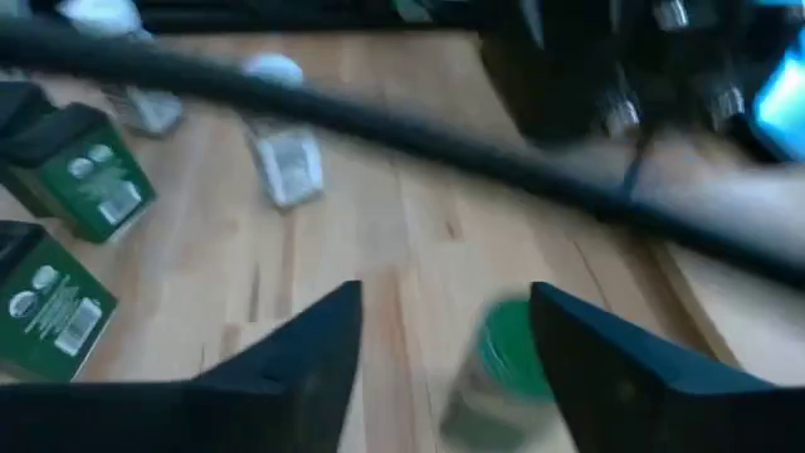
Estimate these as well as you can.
The white-lidded jar seen at <102, 18>, left of the hand or right of it?
Answer: left
Suppose you drive the end effector forward by 400 millimeters. Would you still come up short of the white-lidded jar seen at <102, 18>? (Y/N)
Answer: N
To have my jaws aim straight at the white-lidded jar seen at <102, 18>, which way in my camera view: up or down?
Answer: up
